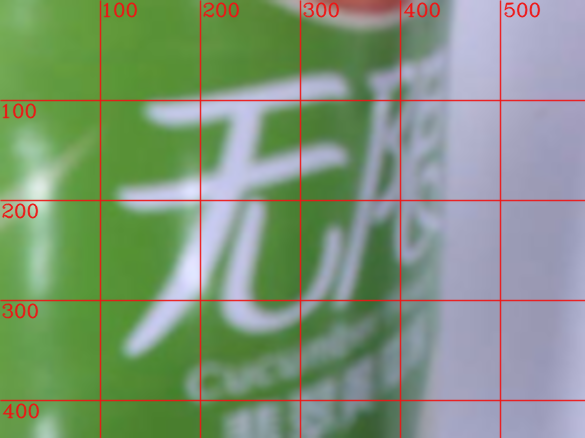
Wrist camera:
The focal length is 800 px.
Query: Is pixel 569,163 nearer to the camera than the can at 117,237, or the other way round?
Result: The can at 117,237.
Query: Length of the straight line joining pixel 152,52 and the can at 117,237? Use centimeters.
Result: ~1.5cm.
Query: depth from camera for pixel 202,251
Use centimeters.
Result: ~6.5cm.
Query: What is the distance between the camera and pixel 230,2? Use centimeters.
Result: ~6.3cm.
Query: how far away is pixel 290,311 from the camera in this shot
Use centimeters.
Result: ~6.8cm.
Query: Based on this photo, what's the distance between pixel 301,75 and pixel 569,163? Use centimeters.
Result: ~24.4cm.
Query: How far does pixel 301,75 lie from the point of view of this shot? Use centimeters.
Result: ~6.6cm.
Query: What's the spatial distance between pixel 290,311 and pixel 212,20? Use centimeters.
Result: ~2.5cm.
